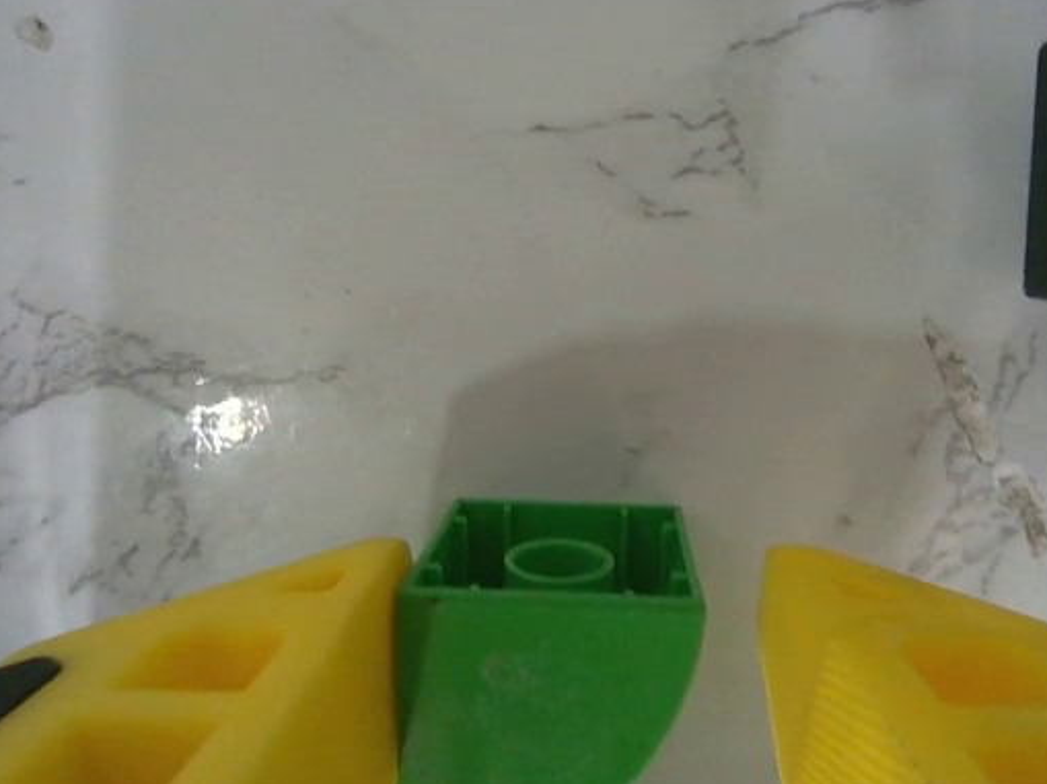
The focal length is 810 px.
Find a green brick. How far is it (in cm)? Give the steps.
Position in the image: (544, 675)
Opposite edges: (397, 663), (695, 666)
Size in the image = √((695 − 397)² + (666 − 663)²) = 298 px
Actual size ≈ 3.0 cm
Depth = focal length × actual size / size in the image = 810 × 3.0 / 298 = 8.2 cm
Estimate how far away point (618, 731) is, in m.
0.08
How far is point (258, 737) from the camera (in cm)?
5.6
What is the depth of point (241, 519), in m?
0.11
